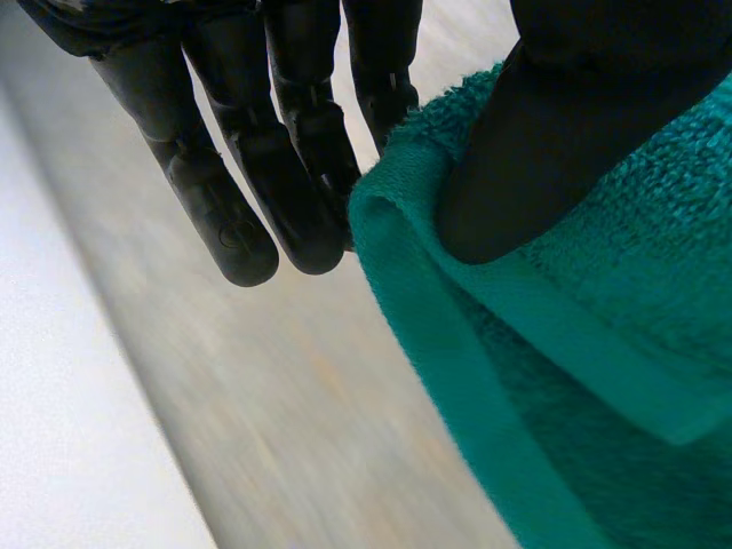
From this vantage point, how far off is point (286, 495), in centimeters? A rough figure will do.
Roughly 53 cm.
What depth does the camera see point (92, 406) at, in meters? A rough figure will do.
It's roughly 0.57 m from the lens.
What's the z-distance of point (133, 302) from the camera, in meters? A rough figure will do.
Looks like 0.68 m.
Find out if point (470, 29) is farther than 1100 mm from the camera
no
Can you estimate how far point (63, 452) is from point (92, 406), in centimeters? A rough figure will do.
Just about 7 cm.
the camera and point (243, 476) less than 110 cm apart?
yes
